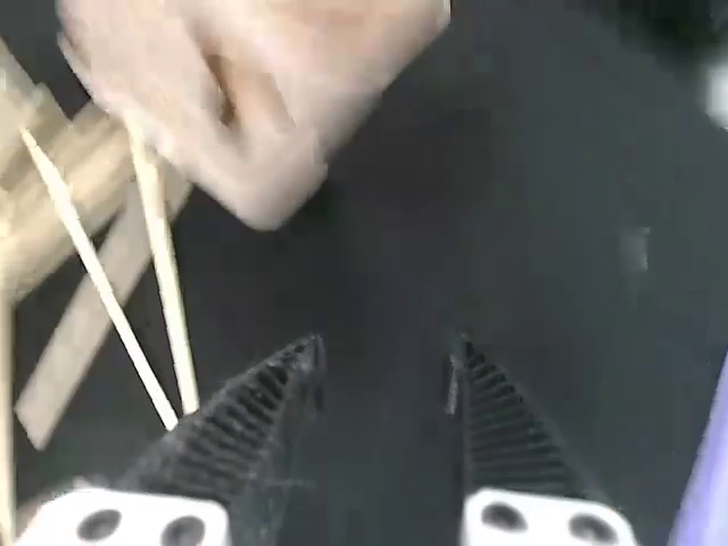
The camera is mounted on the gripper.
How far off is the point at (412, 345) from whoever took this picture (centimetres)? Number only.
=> 32.6
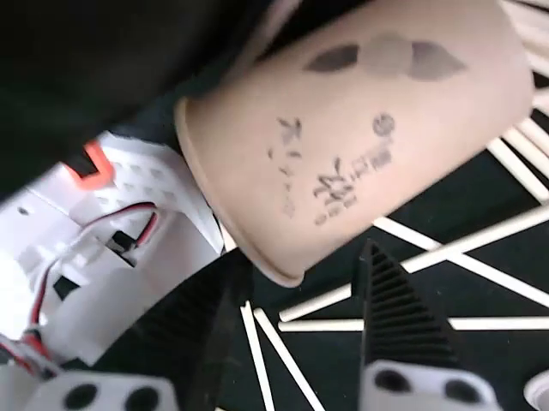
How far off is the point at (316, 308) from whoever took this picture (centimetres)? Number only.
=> 22.4
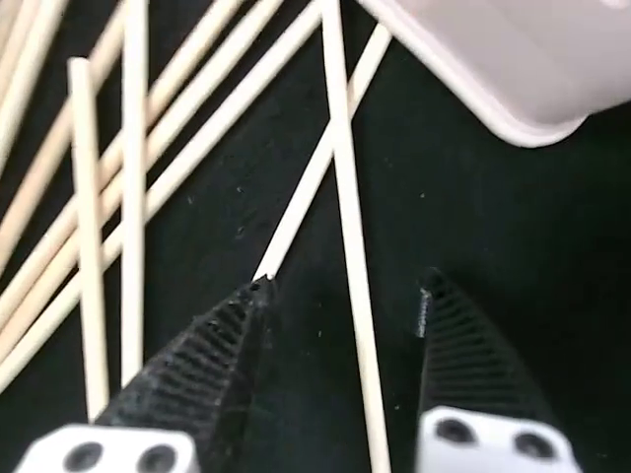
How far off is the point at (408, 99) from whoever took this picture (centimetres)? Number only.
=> 13.9
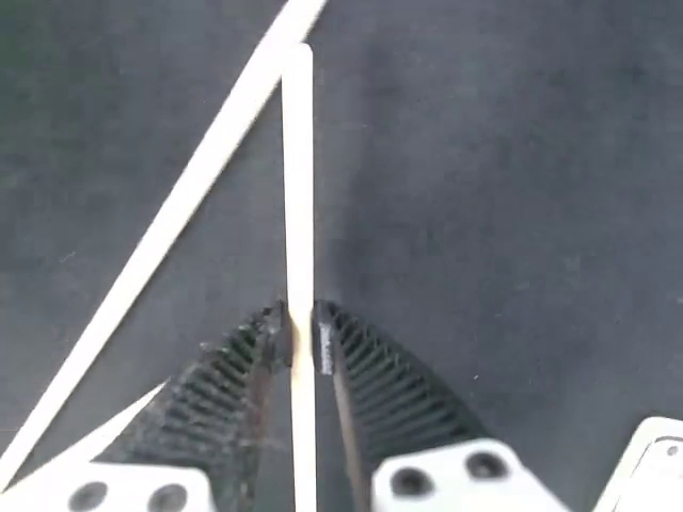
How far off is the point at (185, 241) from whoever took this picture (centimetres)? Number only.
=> 15.2
